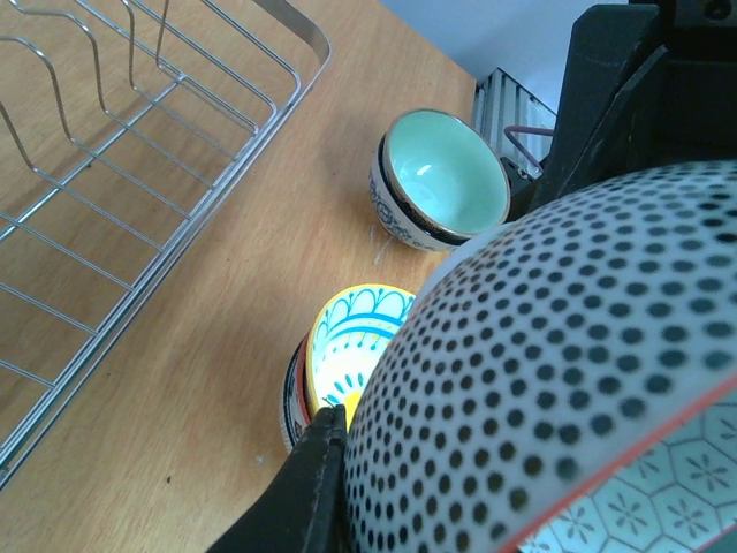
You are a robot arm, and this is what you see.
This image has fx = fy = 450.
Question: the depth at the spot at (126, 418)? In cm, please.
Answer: about 23.6 cm

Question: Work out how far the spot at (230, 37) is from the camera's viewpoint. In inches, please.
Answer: about 15.9 in

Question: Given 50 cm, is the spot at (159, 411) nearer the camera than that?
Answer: yes

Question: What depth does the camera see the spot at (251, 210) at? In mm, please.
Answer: about 335 mm

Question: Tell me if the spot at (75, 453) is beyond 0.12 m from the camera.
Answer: yes

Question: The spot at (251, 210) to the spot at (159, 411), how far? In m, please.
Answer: about 0.155 m

